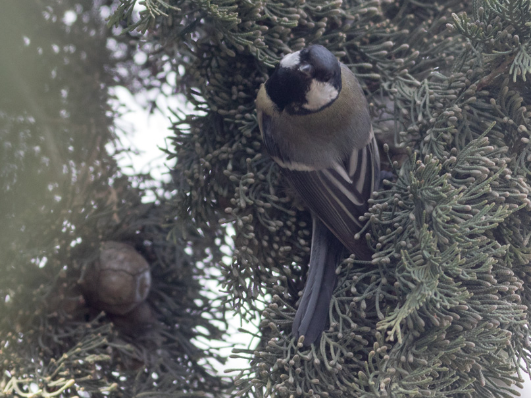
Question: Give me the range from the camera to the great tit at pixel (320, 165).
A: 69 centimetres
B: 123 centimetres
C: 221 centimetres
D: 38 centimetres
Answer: D

